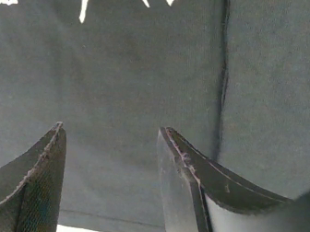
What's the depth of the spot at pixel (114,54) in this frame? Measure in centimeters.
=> 19.3 centimeters
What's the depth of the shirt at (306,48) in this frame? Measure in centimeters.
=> 16.6 centimeters
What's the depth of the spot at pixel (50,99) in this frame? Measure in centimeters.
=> 22.7 centimeters
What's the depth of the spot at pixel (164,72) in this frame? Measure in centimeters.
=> 19.5 centimeters
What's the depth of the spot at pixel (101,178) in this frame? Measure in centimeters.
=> 27.3 centimeters
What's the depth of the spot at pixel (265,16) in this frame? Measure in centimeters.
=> 16.0 centimeters
